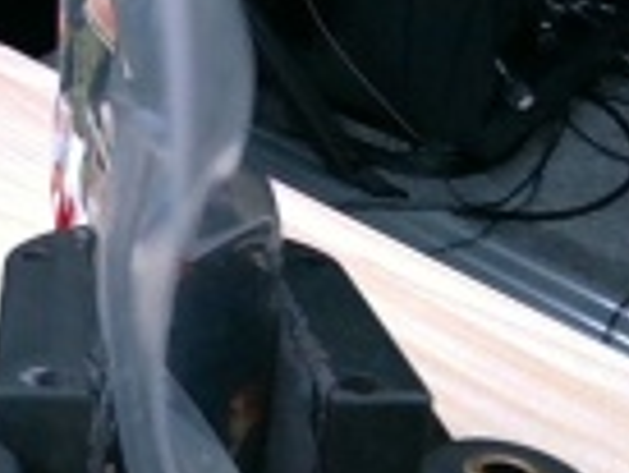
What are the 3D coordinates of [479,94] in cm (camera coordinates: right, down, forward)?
(22.1, -20.1, 151.0)

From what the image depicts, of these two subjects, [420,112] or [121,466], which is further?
[420,112]

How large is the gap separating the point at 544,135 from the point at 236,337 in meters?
1.634

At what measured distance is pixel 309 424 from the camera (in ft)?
0.272

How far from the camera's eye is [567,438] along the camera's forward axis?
39.9cm

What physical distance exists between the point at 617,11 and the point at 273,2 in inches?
20.20

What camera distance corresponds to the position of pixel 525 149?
5.431 ft

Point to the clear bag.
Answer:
(158, 34)

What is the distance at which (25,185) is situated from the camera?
51.4 centimetres

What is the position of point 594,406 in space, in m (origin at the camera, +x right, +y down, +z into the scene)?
(0.101, 0.064, 0.410)

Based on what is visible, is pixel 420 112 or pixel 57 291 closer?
pixel 57 291

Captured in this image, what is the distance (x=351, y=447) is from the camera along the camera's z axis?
0.081 metres

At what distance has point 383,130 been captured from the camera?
1639 mm

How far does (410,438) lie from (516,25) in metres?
1.500

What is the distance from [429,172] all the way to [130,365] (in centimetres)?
154.1

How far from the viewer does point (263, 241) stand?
91mm

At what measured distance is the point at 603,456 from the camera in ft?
1.290
